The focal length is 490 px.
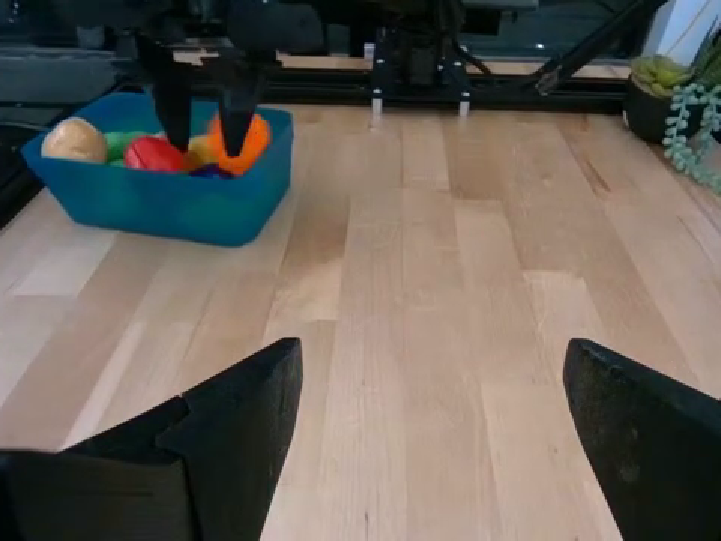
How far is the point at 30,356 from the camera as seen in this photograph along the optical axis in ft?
1.040

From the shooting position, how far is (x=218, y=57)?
1.150 feet

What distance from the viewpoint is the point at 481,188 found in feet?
1.515

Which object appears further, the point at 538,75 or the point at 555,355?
the point at 538,75

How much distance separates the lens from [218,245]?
1.317 ft

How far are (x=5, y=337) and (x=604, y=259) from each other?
0.437 m

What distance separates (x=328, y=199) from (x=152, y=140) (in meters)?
0.152

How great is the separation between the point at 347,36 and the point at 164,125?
22.20 inches

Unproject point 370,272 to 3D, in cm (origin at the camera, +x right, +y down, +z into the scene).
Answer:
(0.8, 0.2, 37.3)

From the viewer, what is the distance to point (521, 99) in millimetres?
587

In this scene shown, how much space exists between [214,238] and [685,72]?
50.1cm

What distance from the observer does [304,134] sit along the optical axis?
547mm

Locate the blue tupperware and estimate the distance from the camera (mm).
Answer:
(164, 211), 388 mm

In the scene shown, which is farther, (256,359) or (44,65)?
(44,65)

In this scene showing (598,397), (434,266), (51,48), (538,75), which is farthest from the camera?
(51,48)

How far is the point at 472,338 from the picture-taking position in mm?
322

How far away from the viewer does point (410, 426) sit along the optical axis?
27.4 cm

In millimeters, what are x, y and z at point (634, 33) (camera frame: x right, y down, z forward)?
(323, -279, 550)

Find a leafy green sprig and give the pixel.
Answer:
(702, 90)
